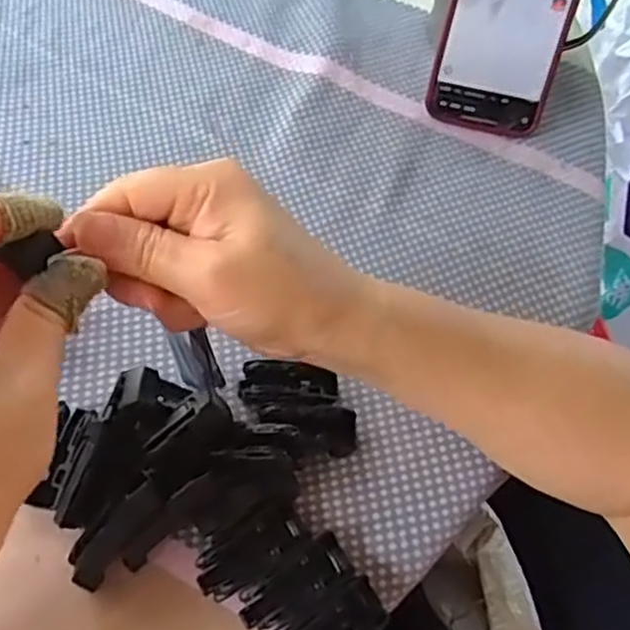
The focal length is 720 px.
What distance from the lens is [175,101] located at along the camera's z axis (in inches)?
18.27

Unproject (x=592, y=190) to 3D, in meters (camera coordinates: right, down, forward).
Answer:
(0.179, -0.081, 0.463)

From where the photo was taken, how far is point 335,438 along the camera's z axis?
34.1 centimetres

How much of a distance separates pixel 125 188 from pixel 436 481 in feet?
0.650

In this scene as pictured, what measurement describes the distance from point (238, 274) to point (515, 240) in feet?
0.773

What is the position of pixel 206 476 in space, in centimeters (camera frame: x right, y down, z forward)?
(-4.6, 6.8, 30.9)

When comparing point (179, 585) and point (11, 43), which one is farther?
point (11, 43)

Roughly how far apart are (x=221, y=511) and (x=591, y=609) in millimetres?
345

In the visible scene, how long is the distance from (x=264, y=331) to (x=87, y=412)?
11.9 centimetres

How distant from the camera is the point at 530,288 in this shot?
0.415 meters

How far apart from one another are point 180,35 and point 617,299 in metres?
0.688

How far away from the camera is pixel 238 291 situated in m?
0.248

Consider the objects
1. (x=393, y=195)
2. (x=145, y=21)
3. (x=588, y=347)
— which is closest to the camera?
(x=588, y=347)

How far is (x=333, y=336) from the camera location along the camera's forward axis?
272mm

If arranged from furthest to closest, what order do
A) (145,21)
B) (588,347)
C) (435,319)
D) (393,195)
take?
(145,21) > (393,195) > (588,347) > (435,319)

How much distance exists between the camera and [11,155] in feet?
1.376

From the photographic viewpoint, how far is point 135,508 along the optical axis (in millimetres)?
291

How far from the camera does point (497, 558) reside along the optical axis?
0.504 m

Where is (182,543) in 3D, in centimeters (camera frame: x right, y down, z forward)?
(-5.7, 9.7, 31.5)

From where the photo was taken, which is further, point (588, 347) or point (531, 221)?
point (531, 221)

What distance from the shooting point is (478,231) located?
430 millimetres

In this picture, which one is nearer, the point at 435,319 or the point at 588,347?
the point at 435,319

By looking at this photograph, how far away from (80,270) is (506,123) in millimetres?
332
